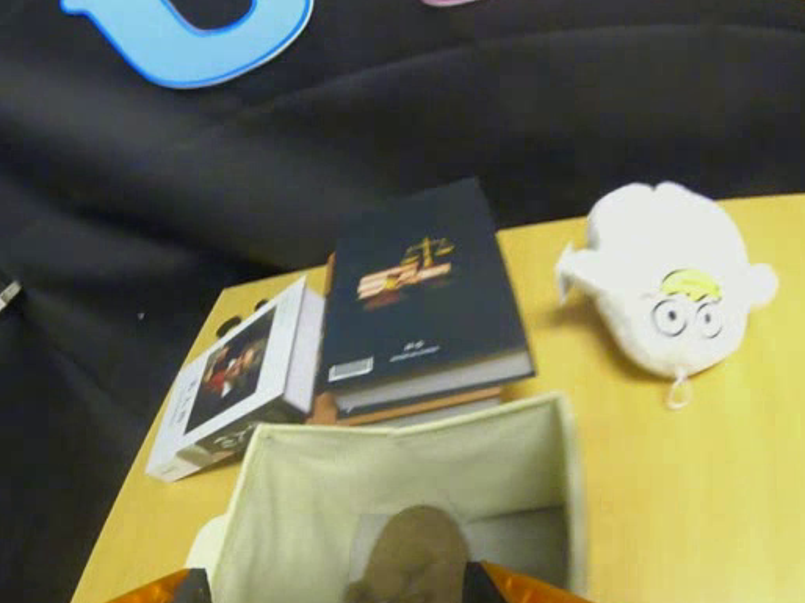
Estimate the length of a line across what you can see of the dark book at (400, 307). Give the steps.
Actual size ≈ 16.4 cm
Edges: (323, 330), (508, 276)
Size in pixels = √((508 - 323)² + (330 - 276)²) = 193 px
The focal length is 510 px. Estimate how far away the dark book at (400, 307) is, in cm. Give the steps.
Distance from the camera = focal length × actual size / size in pixels = 510 × 16.4 / 193 = 43.3 cm
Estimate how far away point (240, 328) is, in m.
0.601
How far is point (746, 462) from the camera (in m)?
0.295
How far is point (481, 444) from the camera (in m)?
0.281
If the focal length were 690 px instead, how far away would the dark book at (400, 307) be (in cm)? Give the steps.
Distance from the camera = focal length × actual size / size in pixels = 690 × 16.4 / 193 = 58.6 cm
